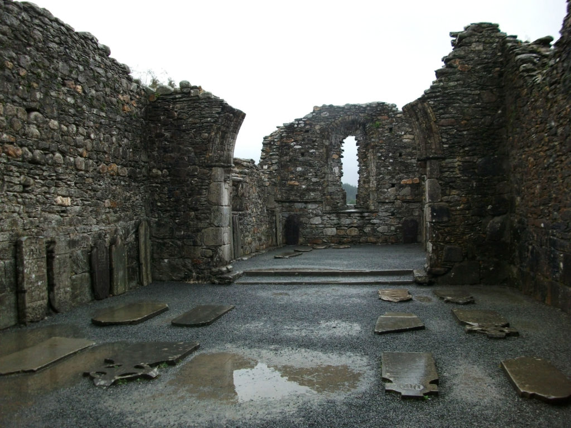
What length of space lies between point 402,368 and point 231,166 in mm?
5993

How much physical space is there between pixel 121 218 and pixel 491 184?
22.9 feet

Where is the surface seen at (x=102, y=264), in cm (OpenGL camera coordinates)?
(-313, -87, -721)

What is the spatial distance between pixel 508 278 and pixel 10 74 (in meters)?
8.56

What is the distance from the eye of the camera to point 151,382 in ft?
12.4

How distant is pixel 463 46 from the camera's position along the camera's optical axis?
8.01 metres

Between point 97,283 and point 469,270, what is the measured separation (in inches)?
263

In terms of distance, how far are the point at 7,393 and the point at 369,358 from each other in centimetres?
326

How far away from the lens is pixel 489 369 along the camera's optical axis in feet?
12.7

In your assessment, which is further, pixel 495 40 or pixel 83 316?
pixel 495 40

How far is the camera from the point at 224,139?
873cm

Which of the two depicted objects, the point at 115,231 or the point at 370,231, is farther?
the point at 370,231

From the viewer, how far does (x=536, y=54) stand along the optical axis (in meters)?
7.16

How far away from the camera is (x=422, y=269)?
29.4 ft

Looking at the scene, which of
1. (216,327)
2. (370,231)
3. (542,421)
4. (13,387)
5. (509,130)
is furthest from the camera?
(370,231)

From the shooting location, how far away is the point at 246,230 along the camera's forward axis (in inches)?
512

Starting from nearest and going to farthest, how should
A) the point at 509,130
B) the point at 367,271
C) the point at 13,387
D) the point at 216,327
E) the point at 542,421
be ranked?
the point at 542,421 < the point at 13,387 < the point at 216,327 < the point at 509,130 < the point at 367,271

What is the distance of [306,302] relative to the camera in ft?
22.7

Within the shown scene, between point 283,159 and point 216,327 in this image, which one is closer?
point 216,327

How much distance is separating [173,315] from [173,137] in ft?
13.3

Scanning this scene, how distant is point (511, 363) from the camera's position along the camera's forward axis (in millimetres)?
3863

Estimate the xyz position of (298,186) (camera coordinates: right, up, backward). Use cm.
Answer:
(50, 110, -1669)

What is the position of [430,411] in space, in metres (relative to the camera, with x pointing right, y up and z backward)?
(1.07, -1.46, -3.10)
